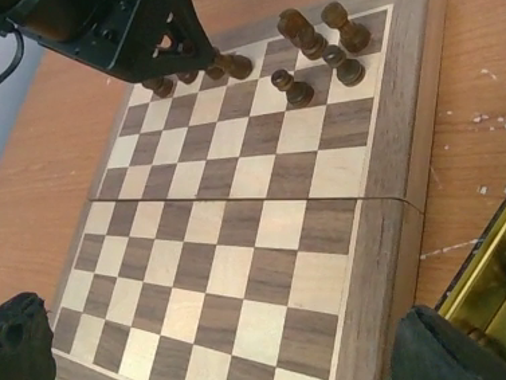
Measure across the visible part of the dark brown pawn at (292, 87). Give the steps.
Real size ≈ 2.8 cm
Endpoints: (276, 71), (308, 103)
Size in the image = √((308 - 276)² + (103 - 71)²) = 45 px
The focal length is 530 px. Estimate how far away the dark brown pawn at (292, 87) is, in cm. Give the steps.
Depth = focal length × real size / size in the image = 530 × 2.8 / 45 = 33.0 cm
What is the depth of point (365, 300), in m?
0.24
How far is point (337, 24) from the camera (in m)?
0.30
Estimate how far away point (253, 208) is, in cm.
31.6
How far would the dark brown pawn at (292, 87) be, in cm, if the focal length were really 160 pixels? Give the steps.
Depth = focal length × real size / size in the image = 160 × 2.8 / 45 = 10.0 cm
